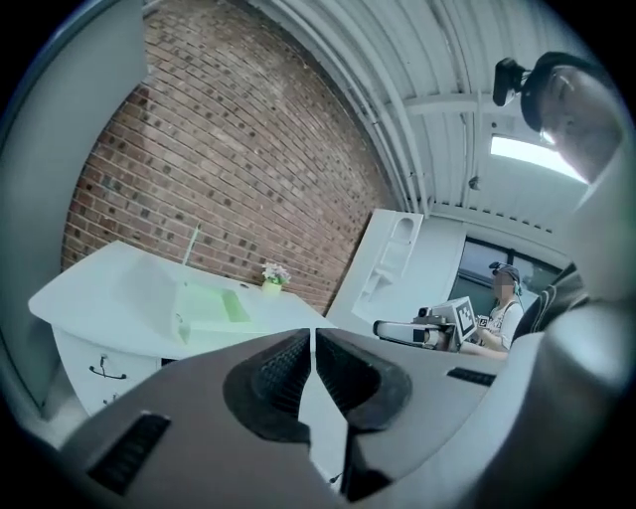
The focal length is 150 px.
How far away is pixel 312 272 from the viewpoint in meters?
1.326

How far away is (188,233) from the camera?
63.6 cm

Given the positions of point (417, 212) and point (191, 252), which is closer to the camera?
point (191, 252)

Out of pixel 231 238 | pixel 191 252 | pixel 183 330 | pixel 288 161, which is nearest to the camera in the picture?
pixel 183 330

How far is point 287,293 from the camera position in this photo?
3.637ft

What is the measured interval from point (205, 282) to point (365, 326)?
4.196 feet

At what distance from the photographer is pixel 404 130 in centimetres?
102.8

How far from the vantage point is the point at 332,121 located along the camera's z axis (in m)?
0.987

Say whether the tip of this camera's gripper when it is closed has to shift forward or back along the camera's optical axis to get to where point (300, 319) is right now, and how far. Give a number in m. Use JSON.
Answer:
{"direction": "forward", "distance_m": 0.658}

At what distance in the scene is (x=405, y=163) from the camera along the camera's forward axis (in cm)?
139.8

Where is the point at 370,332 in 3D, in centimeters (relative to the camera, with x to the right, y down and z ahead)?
(50.0, 70.0, 119.5)

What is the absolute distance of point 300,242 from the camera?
1141mm

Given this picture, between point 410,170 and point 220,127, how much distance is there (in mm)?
2003

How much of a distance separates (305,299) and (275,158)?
1.170m

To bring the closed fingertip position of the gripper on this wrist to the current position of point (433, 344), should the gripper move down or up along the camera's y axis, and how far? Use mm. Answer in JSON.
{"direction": "down", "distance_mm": 89}

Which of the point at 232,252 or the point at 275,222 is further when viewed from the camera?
the point at 275,222

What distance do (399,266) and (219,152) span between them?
1566mm

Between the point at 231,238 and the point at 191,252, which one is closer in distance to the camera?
the point at 191,252

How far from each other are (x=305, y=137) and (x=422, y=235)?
241.2cm

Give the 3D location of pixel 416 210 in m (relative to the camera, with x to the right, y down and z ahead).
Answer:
(1.669, -0.709, 2.099)

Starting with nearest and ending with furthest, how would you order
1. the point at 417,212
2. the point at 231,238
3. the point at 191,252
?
the point at 191,252 → the point at 231,238 → the point at 417,212

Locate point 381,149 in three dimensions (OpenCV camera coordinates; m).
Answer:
(0.777, -1.209, 1.442)

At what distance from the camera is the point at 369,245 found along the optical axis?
1.522 meters

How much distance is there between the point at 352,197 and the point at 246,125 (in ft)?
3.538

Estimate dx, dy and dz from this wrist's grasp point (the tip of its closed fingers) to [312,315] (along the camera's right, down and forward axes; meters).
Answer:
(-0.017, 0.335, 0.788)

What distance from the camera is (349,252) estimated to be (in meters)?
1.618

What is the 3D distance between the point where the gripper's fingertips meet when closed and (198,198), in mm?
855
